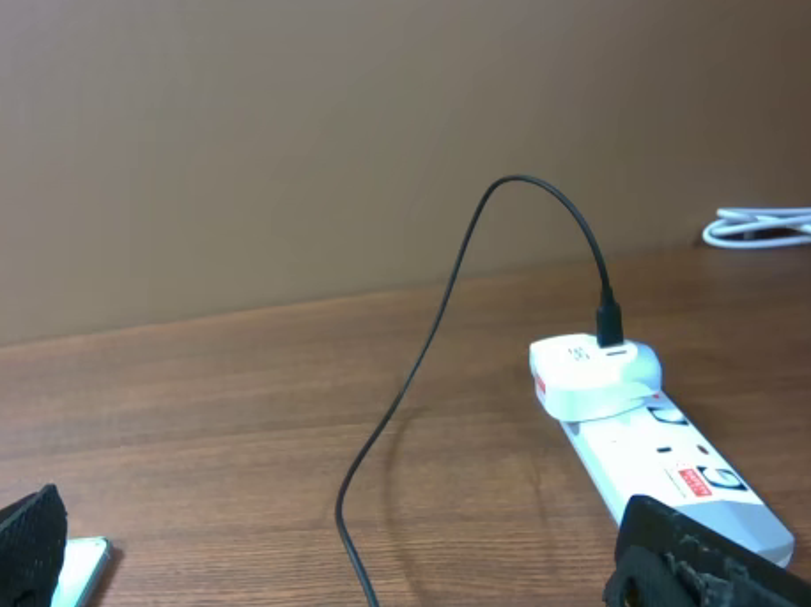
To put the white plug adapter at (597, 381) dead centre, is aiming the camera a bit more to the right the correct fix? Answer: yes
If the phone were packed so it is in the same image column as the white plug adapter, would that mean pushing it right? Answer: yes
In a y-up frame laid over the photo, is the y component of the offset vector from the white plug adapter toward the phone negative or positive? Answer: negative
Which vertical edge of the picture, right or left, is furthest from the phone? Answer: right
